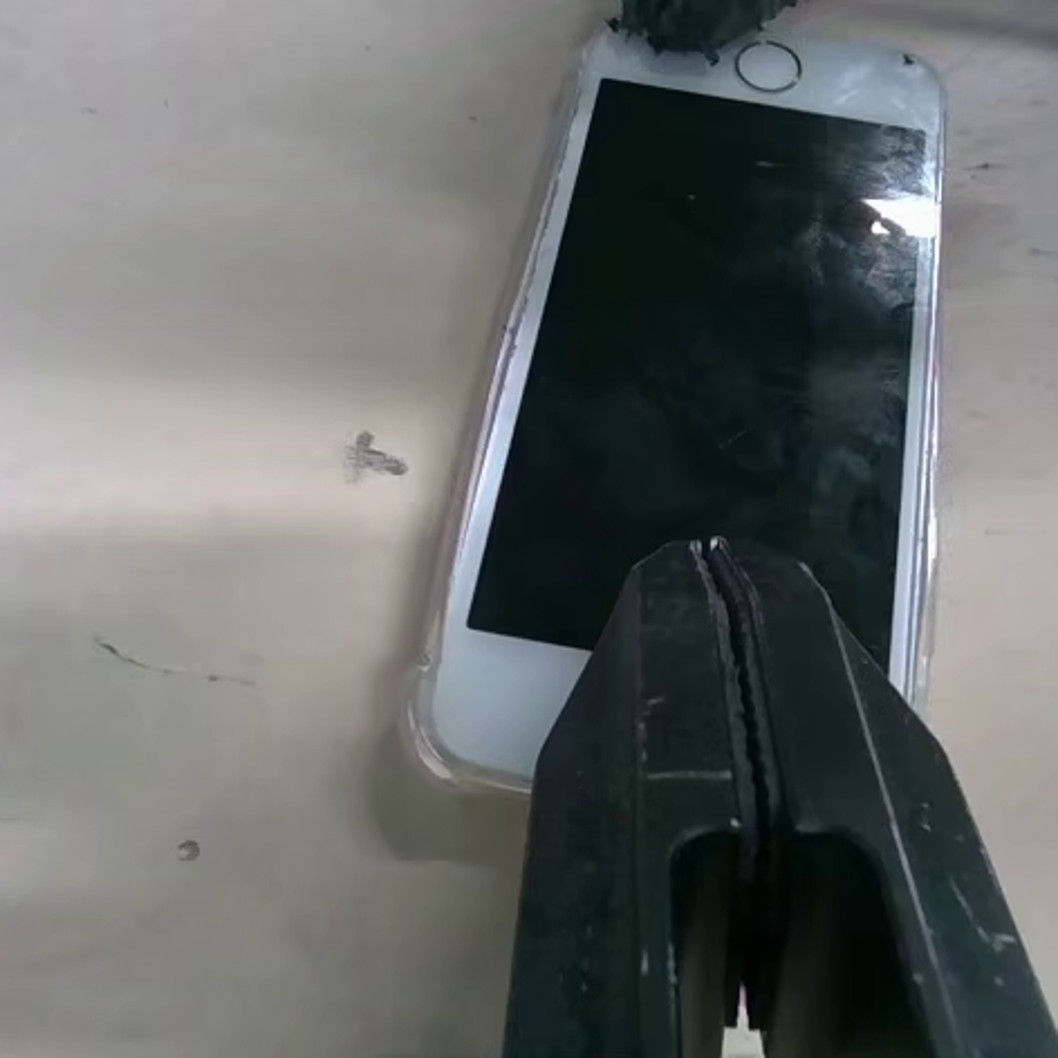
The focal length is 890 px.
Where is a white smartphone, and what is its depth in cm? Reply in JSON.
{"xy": [716, 359], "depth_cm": 11.7}
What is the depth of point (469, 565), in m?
0.107
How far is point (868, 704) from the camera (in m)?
0.068
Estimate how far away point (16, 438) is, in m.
0.115
